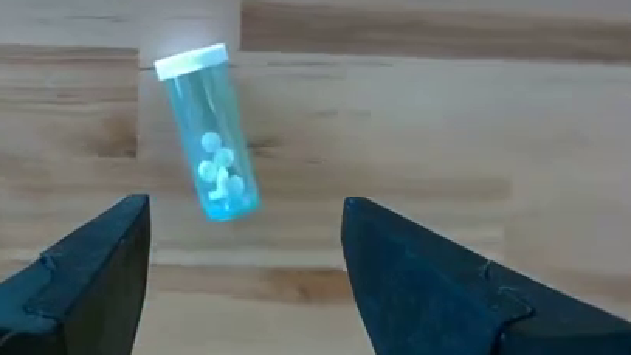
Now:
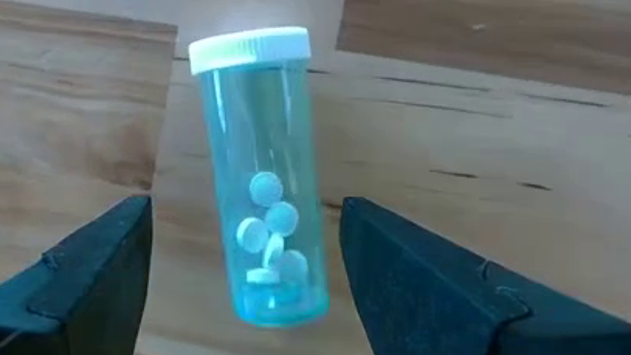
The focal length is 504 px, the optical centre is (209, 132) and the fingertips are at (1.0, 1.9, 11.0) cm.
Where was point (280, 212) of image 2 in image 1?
[222, 154]
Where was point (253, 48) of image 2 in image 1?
[197, 61]
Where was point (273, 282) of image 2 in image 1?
[225, 196]
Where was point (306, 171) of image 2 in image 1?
[236, 127]
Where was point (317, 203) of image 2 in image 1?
[245, 146]
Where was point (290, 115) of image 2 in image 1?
[222, 96]
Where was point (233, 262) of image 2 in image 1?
[200, 191]
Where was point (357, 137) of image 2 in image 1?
[261, 102]
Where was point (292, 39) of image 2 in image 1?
[218, 51]
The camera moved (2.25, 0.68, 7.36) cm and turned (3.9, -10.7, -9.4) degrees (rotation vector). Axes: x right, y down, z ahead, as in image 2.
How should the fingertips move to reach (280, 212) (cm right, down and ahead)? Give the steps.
Same point in image 1: (222, 154)
Lens distortion: small
With the camera's turn undone = (222, 154) rotated by (-3.9, 10.7, 9.4) degrees = (311, 199)
Shift in x = 311 − 280 = 31 px
Pixels from centre = 311 − 209 = 102 px
Depth = (focal length × move right − pixels from centre × move ahead) ÷ shift = (504 × 2.25 − 102 × 7.36) ÷ 31 = (1134 − 750.72) ÷ 31 = 383.28 ÷ 31 = 12.4 cm
Right of the camera = (x − centre x) × depth ÷ focal length = (280 − 209) × 12.4 ÷ 504 = 1.7 cm
Down from the camera = (y − centre y) × depth ÷ focal length = (212 − 132) × 12.4 ÷ 504 = 2.0 cm
From the fingertips = (right, down, depth) − fingertips = (1.7, 2.0, 12.4) − (1.0, 1.9, 11.0) = (0.7, 0.1, 1.4) cm
Would the fingertips close on that exact spot? maybe
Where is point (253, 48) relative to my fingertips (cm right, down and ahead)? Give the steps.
Same point in image 1: (197, 61)
Lens distortion: small
With the camera's turn undone = (197, 61) rotated by (-3.9, 10.7, 9.4) degrees = (300, 102)
Shift in y = 102 − 48 = 54 px
Pixels from centre = 102 − 132 = -30 px
Depth = (focal length × move down − pixels from centre × move ahead) ÷ shift = (504 × 0.68 − (-30) × 7.36) ÷ 54 = (342.72 − (-220.8)) ÷ 54 = 563.52 ÷ 54 = 10.4 cm
Right of the camera = (x − centre x) × depth ÷ focal length = (253 − 209) × 10.4 ÷ 504 = 0.9 cm
Down from the camera = (y − centre y) × depth ÷ focal length = (48 − 132) × 10.4 ÷ 504 = -1.7 cm
From the fingertips = (right, down, depth) − fingertips = (0.9, -1.7, 10.4) − (1.0, 1.9, 11.0) = (-0.1, -3.6, -0.6) cm
Would the fingertips close on that exact spot? no
